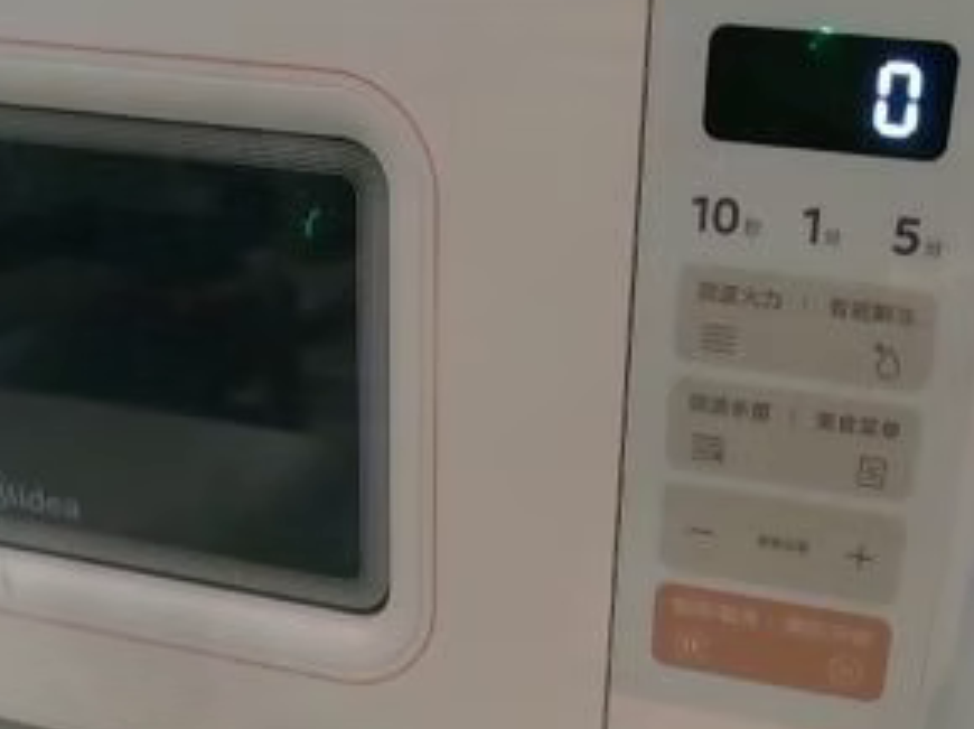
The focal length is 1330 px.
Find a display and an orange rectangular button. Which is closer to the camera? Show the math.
Display: pixel (824, 89), depth ~ 28.1 cm
Orange rectangular button: pixel (750, 639), depth ~ 33.0 cm
Depths: 28.1 < 33.0
Closer: display
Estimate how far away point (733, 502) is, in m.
0.319
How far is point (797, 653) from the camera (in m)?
0.329
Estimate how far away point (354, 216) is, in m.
0.320
